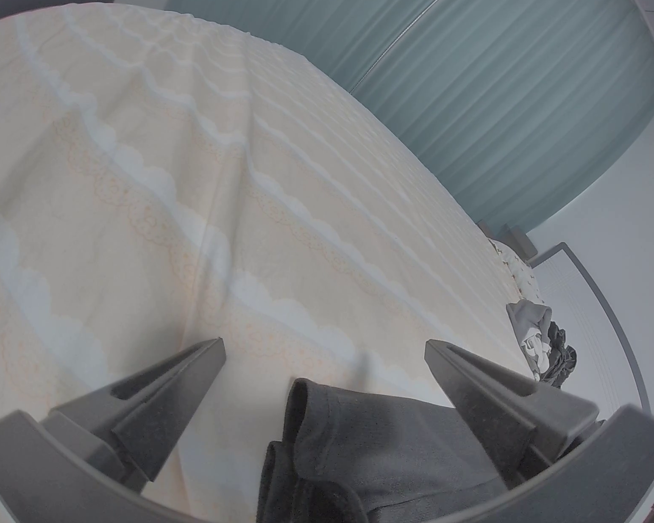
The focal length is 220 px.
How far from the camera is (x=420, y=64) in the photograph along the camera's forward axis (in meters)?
0.921

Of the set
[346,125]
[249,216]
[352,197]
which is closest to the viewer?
[249,216]

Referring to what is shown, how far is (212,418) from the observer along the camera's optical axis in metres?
0.067

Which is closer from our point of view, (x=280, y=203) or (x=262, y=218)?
(x=262, y=218)

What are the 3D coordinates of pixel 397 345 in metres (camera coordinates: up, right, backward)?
(-0.064, 0.053, -0.158)

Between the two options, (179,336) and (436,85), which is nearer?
(179,336)

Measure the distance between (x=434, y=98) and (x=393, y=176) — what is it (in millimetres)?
1148

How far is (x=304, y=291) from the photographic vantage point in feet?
0.423

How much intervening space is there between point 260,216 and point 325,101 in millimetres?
480

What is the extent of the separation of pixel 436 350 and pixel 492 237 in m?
1.839

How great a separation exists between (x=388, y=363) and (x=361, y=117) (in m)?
0.739

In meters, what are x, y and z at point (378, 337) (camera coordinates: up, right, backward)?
(-0.054, 0.036, -0.151)

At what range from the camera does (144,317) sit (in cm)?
6.9

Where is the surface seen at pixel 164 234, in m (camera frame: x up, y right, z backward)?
(0.011, -0.077, -0.089)

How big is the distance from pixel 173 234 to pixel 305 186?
0.125 metres

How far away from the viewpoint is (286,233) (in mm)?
143

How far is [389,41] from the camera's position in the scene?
0.867m

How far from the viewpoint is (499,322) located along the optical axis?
1.338ft

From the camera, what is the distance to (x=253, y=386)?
84 mm

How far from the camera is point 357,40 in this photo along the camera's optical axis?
2.936 feet

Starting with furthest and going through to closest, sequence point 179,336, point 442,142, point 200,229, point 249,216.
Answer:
point 442,142 → point 249,216 → point 200,229 → point 179,336

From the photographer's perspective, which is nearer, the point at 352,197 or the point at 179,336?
the point at 179,336

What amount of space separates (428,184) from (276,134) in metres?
0.678
